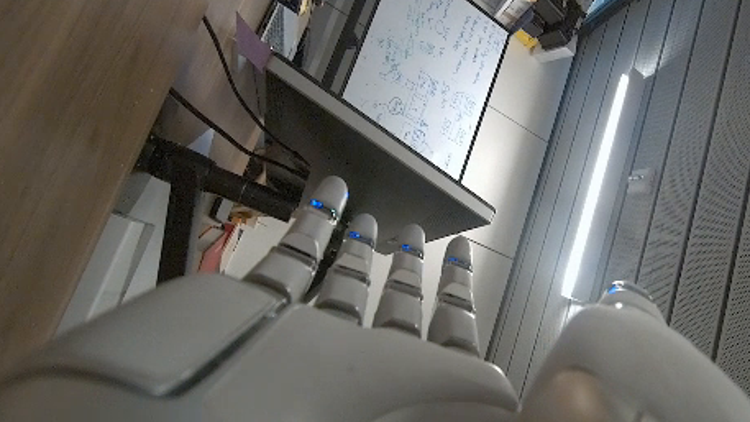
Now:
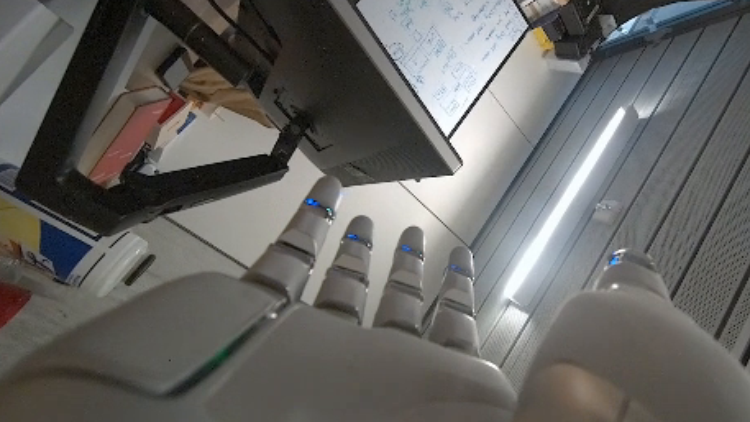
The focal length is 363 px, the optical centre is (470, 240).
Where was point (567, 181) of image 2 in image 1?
[590, 164]
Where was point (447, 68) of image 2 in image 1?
[445, 102]
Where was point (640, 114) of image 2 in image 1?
[644, 73]
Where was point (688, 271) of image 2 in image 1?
[745, 217]
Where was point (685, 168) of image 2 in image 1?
[708, 111]
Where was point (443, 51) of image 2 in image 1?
[438, 88]
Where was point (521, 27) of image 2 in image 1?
[501, 36]
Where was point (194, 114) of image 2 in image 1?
[242, 229]
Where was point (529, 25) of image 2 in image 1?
[509, 31]
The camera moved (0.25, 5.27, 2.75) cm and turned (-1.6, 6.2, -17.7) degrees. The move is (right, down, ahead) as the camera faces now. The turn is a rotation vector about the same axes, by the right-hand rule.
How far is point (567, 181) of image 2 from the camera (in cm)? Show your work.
Match in image 1: (590, 164)
Lens distortion: small
Without the rotation = (590, 164) rotated by (1.6, -6.2, 17.7) degrees = (567, 189)
Shift in y = 189 - 181 = 8 px, too small to triangulate
Estimated depth ≈ 223.9 cm
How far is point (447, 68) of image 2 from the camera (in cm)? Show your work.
Match in image 1: (445, 102)
Lens distortion: small, but non-square pixels can throw off triangulation
Estimated depth ≈ 203.7 cm
